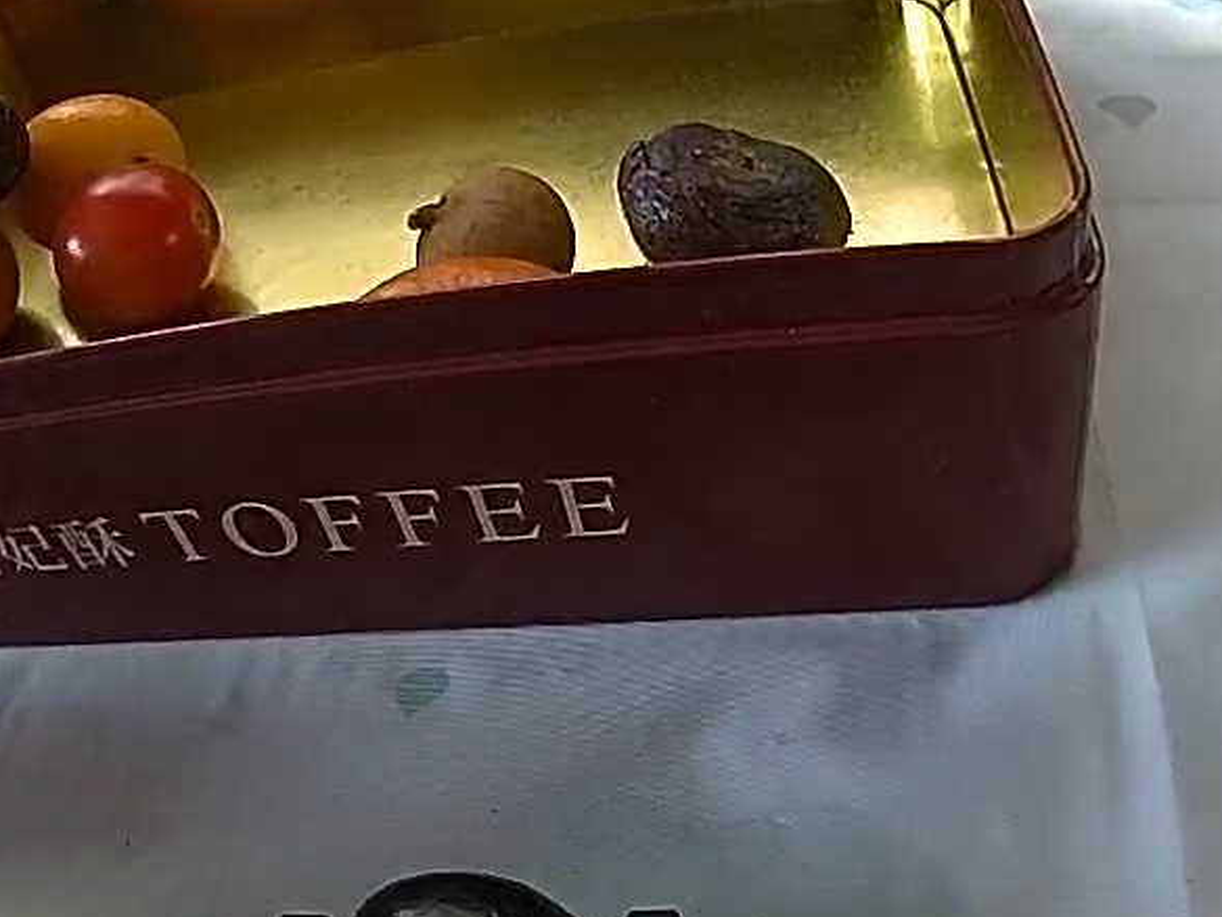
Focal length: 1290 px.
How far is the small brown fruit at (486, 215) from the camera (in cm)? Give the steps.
True size ≈ 2.4 cm
Edge pixels: (417, 211), (572, 221)
Size in pixels = √((572 - 417)² + (221 - 211)²) = 155 px
Distance = focal length · true size / size in pixels = 1290 · 2.4 / 155 = 20.0 cm
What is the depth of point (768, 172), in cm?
18.1
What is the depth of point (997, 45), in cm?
16.3
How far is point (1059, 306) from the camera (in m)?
0.12
